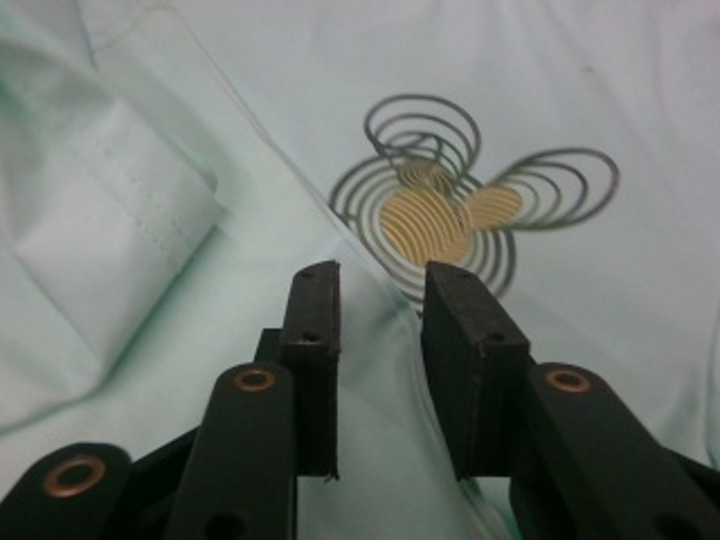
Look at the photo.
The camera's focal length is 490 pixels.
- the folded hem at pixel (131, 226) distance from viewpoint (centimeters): 9.8
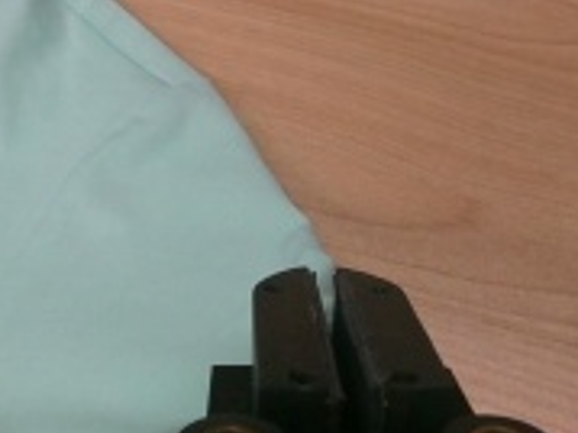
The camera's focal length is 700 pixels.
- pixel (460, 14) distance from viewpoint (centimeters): 19.4
